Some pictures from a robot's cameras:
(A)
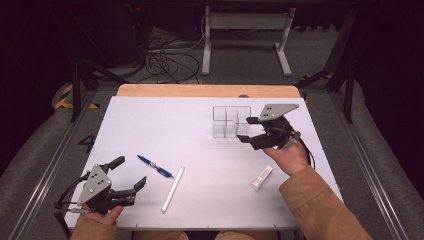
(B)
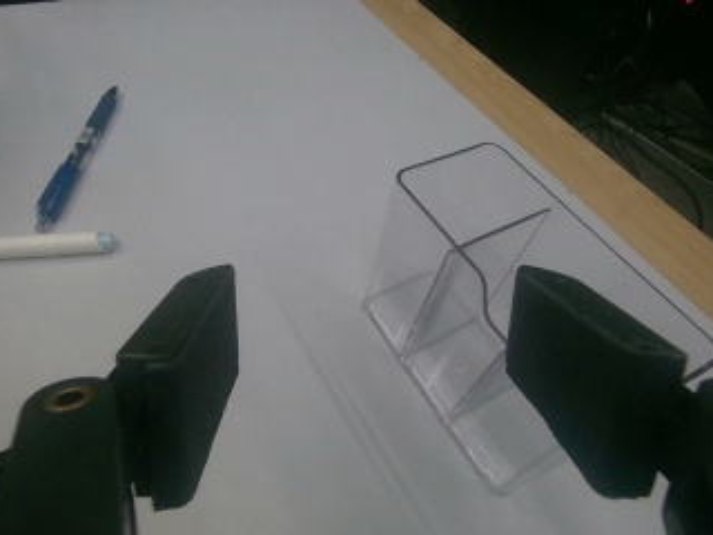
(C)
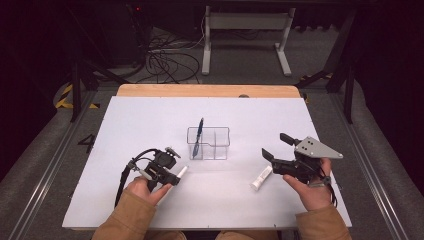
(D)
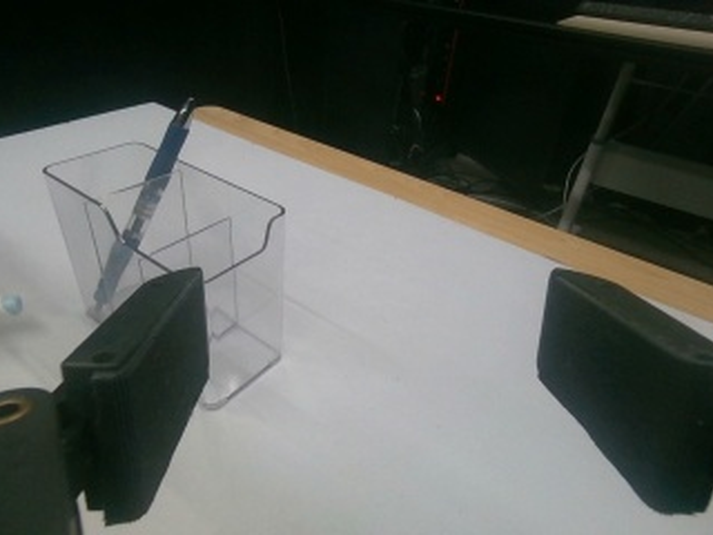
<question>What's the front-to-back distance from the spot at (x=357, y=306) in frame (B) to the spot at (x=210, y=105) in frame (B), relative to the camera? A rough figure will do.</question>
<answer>Looks like 0.09m.</answer>
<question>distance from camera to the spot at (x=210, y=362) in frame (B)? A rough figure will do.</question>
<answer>Maybe 0.08m.</answer>
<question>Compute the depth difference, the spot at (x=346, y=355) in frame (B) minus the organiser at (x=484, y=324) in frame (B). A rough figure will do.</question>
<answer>0.07m.</answer>
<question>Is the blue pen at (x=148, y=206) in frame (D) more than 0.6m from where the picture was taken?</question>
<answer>No</answer>
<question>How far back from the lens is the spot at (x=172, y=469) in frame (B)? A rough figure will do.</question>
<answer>That's 0.07m.</answer>
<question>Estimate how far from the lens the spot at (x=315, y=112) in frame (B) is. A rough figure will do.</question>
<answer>Looks like 0.40m.</answer>
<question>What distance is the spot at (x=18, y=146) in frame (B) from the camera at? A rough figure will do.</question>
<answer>It's roughly 0.32m from the lens.</answer>
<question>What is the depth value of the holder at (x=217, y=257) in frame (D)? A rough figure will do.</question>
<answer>The depth is 0.27m.</answer>
